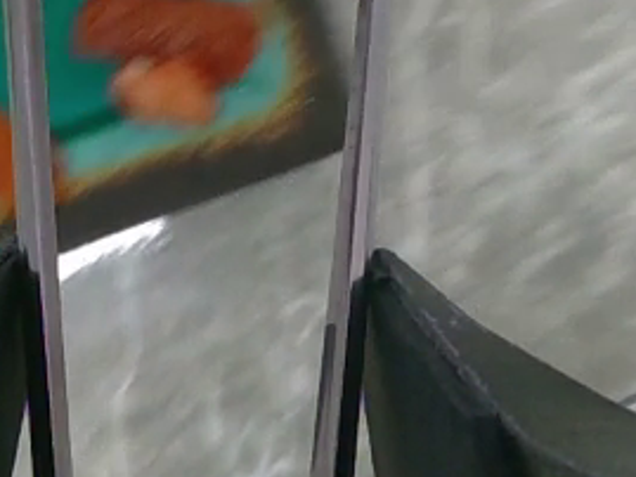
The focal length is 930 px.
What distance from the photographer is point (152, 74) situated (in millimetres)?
357

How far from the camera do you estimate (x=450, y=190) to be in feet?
1.426

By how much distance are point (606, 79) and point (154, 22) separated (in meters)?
0.216

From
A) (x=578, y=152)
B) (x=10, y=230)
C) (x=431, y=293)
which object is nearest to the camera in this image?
(x=431, y=293)

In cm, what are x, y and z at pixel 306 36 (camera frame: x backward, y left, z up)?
(-37.7, 0.5, 8.3)

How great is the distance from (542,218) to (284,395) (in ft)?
0.486

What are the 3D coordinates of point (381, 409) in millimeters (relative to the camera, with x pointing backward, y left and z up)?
(-130, -8, -23)

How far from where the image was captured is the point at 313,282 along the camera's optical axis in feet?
1.414

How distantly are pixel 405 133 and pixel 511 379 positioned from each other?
0.333 meters

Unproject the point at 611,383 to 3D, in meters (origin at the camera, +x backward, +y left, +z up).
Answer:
(-0.488, -0.147, -0.072)

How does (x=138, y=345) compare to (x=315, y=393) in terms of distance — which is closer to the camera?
(x=138, y=345)

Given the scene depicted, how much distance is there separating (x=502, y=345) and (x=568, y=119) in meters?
0.356

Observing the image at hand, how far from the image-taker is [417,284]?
126 millimetres

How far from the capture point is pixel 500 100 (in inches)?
16.85

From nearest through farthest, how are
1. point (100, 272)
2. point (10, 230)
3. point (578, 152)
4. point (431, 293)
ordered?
point (431, 293)
point (10, 230)
point (100, 272)
point (578, 152)

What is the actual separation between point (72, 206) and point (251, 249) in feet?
0.284

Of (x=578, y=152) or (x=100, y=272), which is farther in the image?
(x=578, y=152)

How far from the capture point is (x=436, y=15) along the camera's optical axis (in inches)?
16.08

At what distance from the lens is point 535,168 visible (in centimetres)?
44.3

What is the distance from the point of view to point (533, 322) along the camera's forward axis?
467mm

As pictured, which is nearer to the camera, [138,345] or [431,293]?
[431,293]

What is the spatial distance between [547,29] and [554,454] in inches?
14.86

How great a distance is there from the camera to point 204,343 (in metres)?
0.426
